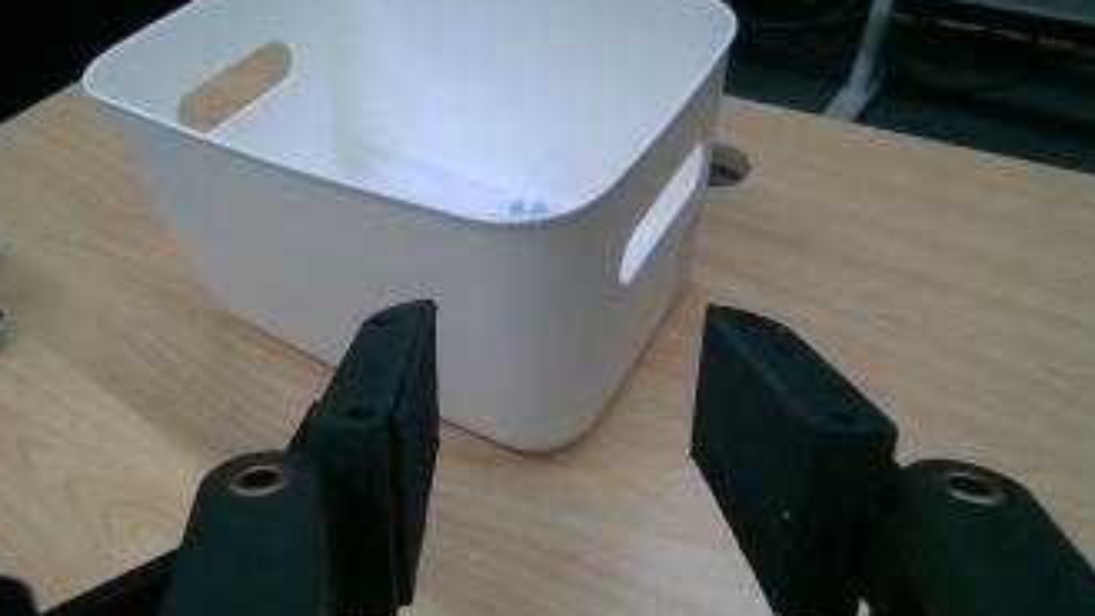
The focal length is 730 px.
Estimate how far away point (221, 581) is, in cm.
5.7
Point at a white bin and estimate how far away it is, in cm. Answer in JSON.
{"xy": [464, 168], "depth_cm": 46.6}
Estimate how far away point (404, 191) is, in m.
0.472
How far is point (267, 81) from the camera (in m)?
0.606
